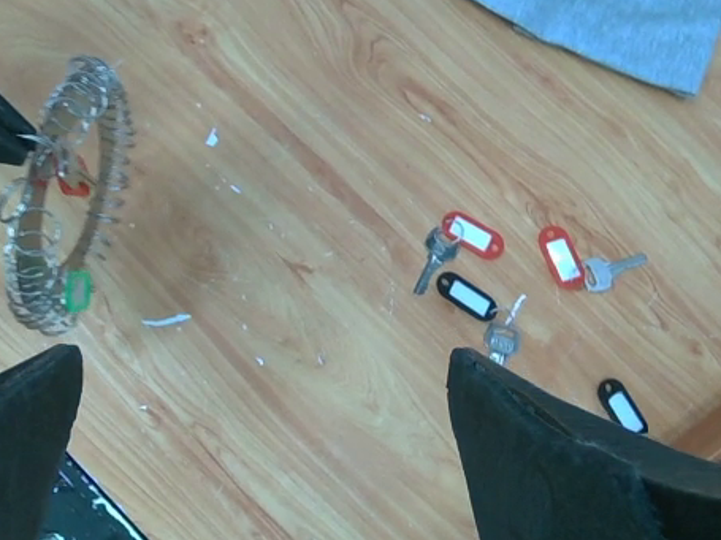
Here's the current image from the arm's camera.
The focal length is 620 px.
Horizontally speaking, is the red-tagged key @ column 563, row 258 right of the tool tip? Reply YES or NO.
YES.
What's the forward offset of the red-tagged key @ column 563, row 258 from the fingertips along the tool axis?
It's 22.1 centimetres.
